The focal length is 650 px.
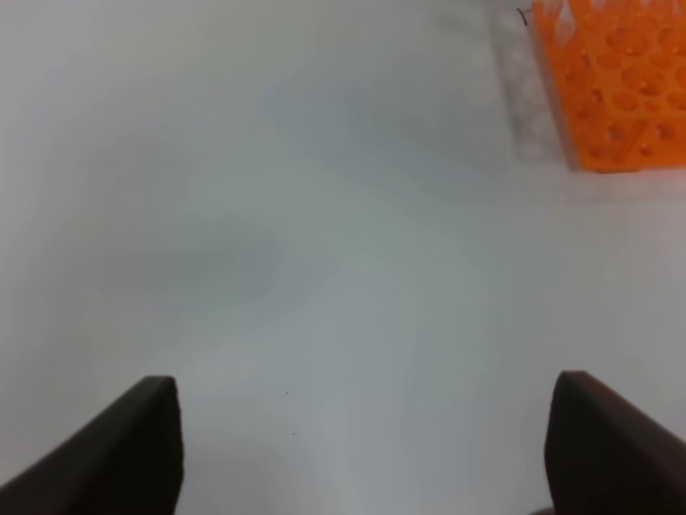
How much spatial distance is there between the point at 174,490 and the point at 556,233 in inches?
13.83

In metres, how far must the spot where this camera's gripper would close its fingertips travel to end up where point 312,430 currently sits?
0.238

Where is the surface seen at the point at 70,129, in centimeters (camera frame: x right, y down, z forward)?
(-19.0, -9.0, 44.6)

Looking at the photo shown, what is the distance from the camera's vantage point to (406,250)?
0.413m

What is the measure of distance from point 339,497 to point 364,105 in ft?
0.891

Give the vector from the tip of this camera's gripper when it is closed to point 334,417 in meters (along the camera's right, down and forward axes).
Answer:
(-0.011, 0.055, 0.233)

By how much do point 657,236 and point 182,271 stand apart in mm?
305

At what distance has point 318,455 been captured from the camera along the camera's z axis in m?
0.346

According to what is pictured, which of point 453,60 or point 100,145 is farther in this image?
point 453,60

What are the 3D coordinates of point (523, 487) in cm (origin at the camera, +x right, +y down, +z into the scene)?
(9.2, 11.9, 34.4)

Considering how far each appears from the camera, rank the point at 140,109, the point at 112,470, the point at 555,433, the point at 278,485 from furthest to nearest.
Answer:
the point at 140,109 → the point at 278,485 → the point at 555,433 → the point at 112,470

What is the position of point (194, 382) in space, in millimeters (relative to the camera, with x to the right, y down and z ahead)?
(-86, 67, 362)

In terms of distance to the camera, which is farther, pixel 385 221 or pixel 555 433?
pixel 385 221

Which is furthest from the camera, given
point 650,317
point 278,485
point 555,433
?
point 650,317

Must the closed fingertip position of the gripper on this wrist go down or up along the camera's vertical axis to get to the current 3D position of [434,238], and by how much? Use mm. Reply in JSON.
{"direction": "up", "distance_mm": 45}

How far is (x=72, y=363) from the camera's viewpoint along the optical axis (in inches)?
14.31

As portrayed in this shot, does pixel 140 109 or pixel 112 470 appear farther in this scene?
pixel 140 109

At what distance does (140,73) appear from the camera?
0.475m

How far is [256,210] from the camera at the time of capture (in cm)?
42.1

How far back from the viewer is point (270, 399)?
360mm

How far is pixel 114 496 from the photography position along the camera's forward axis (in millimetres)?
95

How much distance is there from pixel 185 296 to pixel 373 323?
0.113 meters

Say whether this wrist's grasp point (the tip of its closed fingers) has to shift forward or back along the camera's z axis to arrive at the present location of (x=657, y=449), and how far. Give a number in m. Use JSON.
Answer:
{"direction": "back", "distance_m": 0.032}

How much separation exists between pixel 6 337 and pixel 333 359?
0.184 meters

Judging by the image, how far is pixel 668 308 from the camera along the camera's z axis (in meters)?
0.403

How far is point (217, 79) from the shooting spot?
0.477 meters

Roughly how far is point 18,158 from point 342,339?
24.7 cm
